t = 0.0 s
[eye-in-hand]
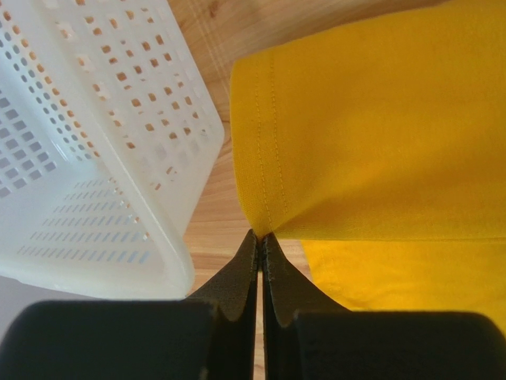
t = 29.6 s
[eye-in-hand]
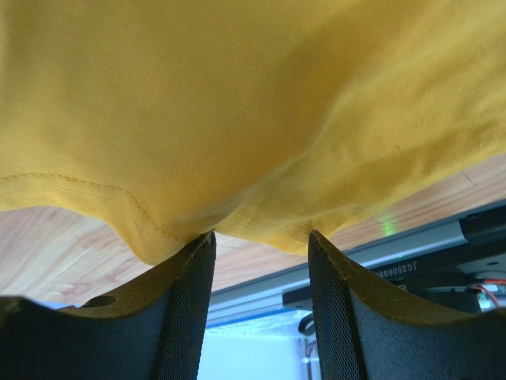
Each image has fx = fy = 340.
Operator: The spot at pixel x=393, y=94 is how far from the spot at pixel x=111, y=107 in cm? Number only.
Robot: 7.2
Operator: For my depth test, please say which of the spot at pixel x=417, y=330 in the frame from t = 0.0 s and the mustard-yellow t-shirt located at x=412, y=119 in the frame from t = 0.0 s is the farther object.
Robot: mustard-yellow t-shirt located at x=412, y=119 in the frame from t = 0.0 s
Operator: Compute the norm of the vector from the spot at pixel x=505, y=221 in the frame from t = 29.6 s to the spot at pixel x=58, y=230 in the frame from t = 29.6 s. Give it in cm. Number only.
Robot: 20.7
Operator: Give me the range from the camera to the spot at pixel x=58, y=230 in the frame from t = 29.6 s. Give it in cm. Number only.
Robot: 15.3
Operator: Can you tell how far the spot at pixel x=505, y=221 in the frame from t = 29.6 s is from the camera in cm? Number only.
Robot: 15.8
